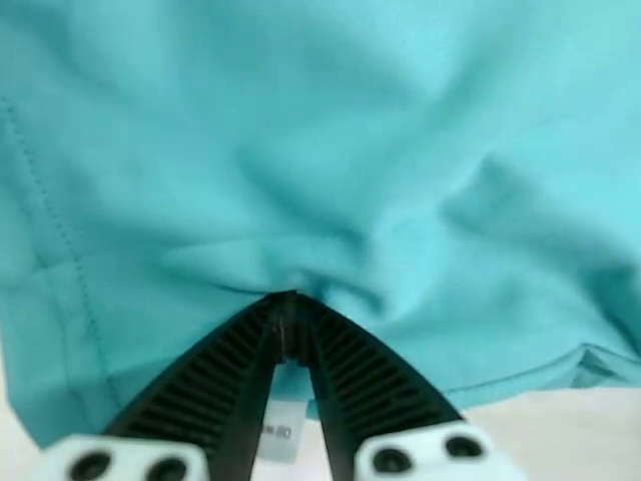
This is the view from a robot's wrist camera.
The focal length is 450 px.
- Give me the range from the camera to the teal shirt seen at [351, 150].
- 11.9 cm.
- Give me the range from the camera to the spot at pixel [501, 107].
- 11.7 cm.
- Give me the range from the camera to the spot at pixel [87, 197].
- 12.0 cm.
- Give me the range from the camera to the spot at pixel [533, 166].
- 12.5 cm.
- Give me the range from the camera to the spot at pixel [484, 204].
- 13.1 cm.
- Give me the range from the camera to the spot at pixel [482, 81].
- 11.4 cm.
